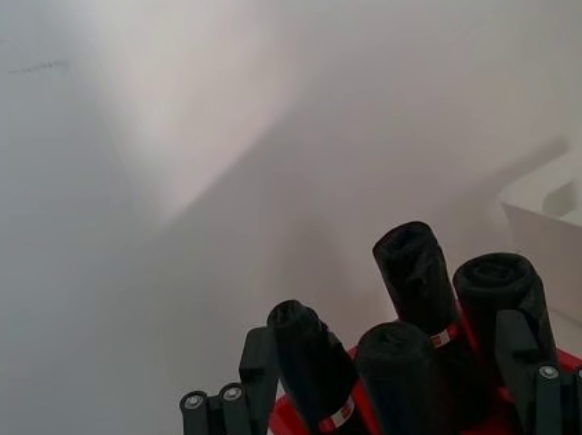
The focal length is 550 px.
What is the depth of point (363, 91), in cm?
52.1
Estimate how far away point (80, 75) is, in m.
0.413
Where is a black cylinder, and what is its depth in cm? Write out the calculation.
Location: (403, 379)
Edges: (371, 402), (442, 377)
Size in the image = √((442 - 371)² + (402 - 377)²) = 75 px
True size ≈ 3.7 cm
Distance = focal length · true size / size in the image = 550 · 3.7 / 75 = 27.1 cm
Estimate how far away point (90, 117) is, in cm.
41.9
